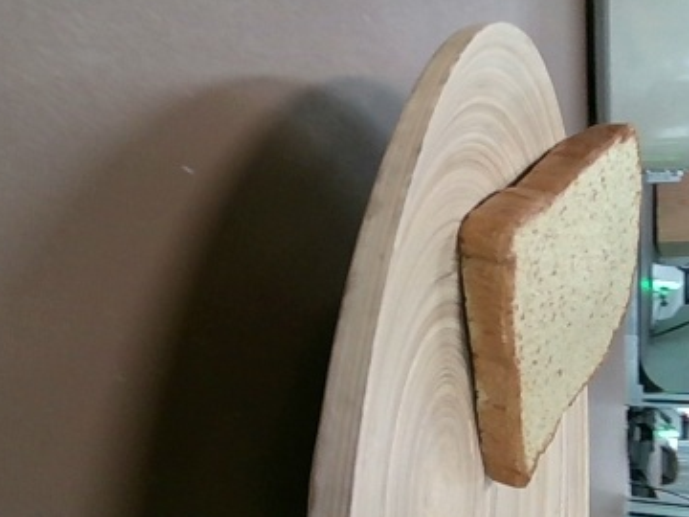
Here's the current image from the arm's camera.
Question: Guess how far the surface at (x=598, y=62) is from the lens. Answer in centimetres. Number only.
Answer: 81.5

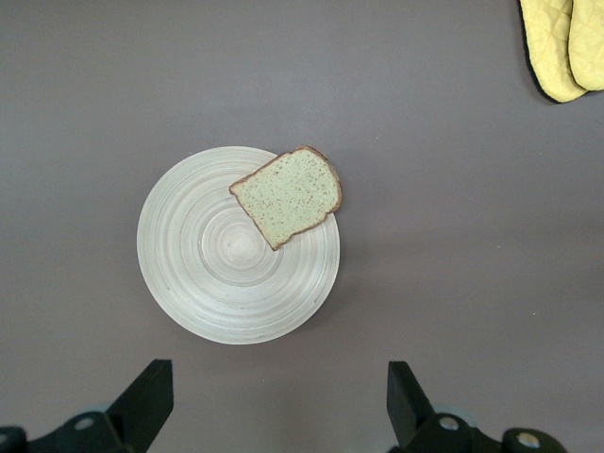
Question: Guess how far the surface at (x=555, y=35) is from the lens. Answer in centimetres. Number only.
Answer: 50.1

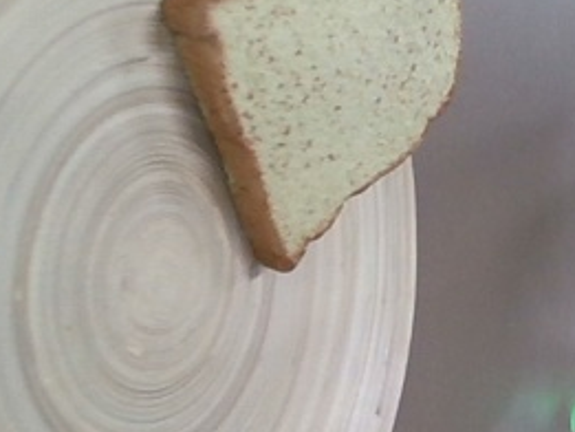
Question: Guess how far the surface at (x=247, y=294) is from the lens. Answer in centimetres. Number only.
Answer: 35.1

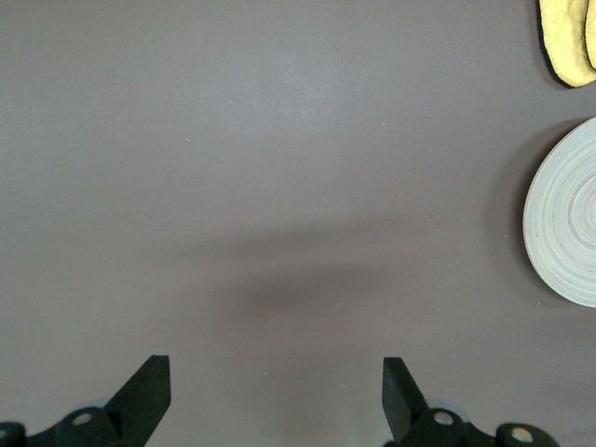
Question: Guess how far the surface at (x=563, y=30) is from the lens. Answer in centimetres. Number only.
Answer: 47.8

